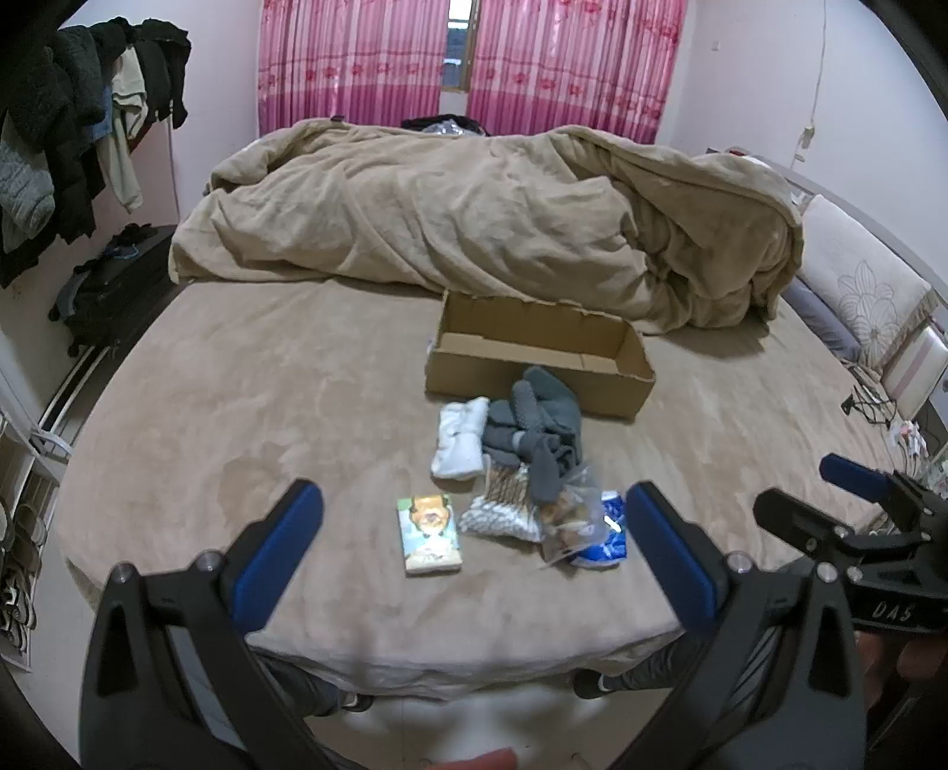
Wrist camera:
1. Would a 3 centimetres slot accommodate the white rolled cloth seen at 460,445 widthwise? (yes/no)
No
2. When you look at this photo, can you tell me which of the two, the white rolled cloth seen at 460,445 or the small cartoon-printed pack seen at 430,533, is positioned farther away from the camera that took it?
The white rolled cloth lies farther out.
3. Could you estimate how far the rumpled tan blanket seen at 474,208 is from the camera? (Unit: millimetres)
Maybe 500 millimetres.
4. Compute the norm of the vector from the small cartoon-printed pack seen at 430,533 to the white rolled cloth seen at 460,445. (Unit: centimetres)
roughly 8.3 centimetres
